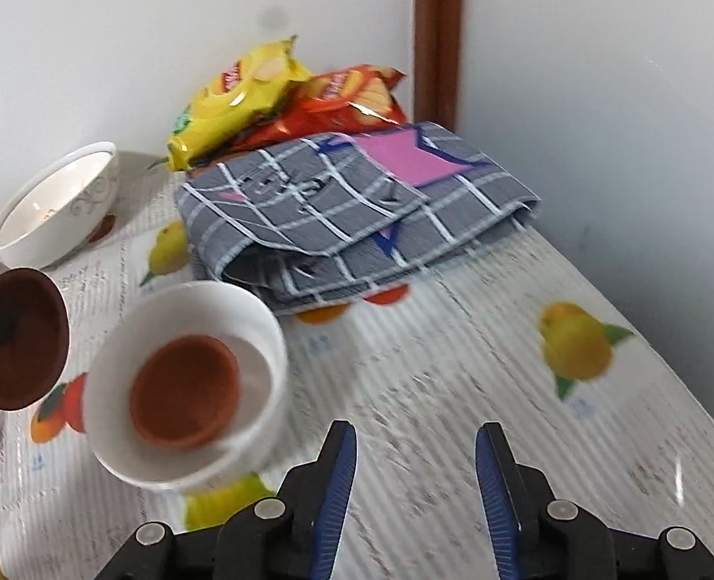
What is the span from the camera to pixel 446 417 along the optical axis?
22.1 cm

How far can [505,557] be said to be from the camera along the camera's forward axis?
0.067 m

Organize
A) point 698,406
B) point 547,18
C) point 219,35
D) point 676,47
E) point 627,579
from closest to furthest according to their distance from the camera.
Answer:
point 627,579 < point 698,406 < point 676,47 < point 547,18 < point 219,35

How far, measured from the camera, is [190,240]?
286 millimetres

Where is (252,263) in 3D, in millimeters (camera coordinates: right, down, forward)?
(-76, -20, 287)

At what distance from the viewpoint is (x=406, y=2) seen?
490 mm

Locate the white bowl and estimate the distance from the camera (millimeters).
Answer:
(261, 318), 212 millimeters

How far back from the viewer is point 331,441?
105mm

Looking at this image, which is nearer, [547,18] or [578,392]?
[578,392]

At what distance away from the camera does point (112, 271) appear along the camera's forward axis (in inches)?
13.48

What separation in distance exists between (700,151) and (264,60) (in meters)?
0.436

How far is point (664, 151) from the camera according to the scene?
0.280 metres

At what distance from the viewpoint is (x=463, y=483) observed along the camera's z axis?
0.631 ft

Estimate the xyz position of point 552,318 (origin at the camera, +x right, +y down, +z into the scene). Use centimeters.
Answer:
(13.7, 1.9, 26.1)

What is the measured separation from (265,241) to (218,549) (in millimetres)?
197

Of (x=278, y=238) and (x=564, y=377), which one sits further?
(x=278, y=238)

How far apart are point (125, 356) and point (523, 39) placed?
0.508 meters

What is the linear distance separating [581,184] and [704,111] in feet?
0.618
